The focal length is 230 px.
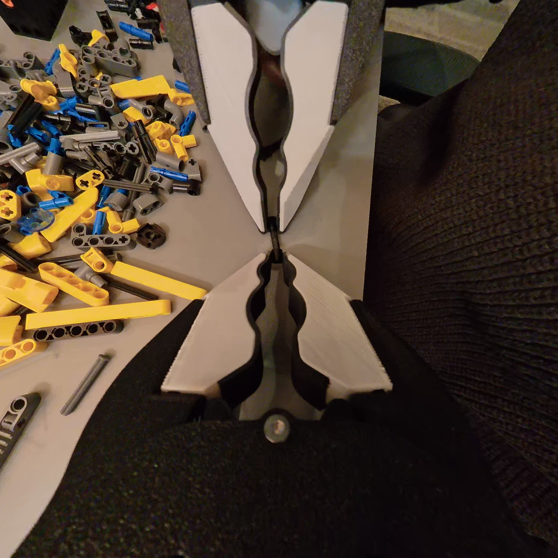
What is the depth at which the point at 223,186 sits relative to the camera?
16.3 centimetres

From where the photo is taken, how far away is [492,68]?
142 millimetres

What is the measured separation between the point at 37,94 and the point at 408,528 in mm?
258

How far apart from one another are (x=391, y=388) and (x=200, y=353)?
0.185 feet

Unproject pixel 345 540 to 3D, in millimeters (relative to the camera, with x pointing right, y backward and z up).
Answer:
(11, -38, -42)

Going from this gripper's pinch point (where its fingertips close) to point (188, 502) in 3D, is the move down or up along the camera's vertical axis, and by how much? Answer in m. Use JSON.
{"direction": "down", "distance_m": 0.054}

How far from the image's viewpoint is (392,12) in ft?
4.375

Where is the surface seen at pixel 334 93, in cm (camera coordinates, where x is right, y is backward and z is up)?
(2.5, -10.8, 8.5)

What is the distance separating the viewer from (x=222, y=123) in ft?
0.385

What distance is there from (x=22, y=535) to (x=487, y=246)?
0.844 ft

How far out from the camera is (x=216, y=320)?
0.085m

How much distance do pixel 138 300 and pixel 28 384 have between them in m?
0.066

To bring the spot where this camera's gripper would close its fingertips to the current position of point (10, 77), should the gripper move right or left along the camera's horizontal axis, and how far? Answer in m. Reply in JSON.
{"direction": "left", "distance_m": 0.184}

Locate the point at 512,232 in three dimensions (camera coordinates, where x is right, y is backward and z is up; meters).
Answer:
(0.104, -0.105, 0.021)

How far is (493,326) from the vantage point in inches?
4.61

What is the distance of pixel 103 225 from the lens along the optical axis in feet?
0.474

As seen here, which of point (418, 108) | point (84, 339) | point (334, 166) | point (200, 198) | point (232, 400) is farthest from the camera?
point (418, 108)

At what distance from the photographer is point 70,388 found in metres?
0.124

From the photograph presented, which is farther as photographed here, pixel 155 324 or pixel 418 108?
pixel 418 108

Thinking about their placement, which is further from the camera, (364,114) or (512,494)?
(364,114)

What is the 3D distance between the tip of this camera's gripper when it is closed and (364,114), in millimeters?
148

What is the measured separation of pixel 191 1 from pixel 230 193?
0.282 ft

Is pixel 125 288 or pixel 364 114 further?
pixel 364 114

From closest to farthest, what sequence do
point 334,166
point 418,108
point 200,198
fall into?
1. point 200,198
2. point 334,166
3. point 418,108

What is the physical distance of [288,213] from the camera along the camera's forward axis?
0.472 ft

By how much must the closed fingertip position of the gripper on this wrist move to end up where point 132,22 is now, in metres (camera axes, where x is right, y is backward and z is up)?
(-0.117, -0.034, 0.190)

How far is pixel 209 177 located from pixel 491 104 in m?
0.173
